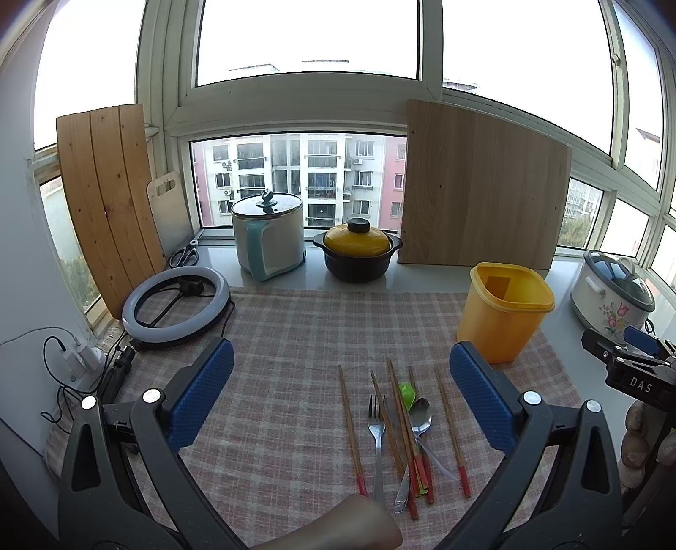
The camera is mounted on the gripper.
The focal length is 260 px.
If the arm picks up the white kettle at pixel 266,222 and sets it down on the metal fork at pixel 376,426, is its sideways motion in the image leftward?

no

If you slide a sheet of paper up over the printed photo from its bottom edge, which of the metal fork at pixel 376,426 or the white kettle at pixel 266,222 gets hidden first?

the metal fork

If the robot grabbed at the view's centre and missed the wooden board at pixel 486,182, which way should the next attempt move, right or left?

right

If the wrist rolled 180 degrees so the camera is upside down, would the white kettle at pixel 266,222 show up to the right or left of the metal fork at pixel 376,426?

right

